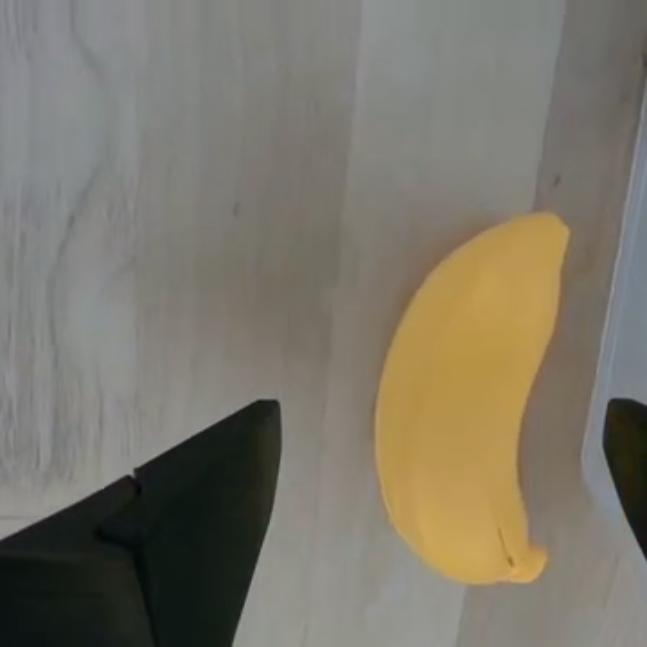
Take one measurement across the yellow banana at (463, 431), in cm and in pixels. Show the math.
Physical size: about 8.2 cm
Edge pixels: (454, 578), (477, 236)
Size in pixels = sqrt((477 - 454)^2 + (578 - 236)^2) = 343 px
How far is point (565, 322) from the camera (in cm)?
15.4
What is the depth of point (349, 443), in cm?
15.6
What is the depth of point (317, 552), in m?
0.16
